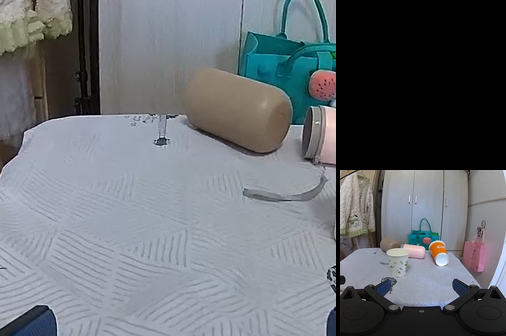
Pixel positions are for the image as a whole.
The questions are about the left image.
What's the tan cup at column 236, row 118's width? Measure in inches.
2.9in
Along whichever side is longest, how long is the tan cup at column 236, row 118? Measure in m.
0.126m
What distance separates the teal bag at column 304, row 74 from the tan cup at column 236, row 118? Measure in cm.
48.1cm
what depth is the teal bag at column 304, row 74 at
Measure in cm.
83.7cm
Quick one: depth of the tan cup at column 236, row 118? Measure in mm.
439mm
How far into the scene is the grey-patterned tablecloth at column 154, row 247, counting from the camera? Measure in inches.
11.9in
